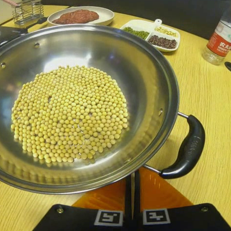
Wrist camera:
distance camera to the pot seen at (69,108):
194 mm
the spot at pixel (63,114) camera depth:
190 mm
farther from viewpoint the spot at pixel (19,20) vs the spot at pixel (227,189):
The spot at pixel (19,20)
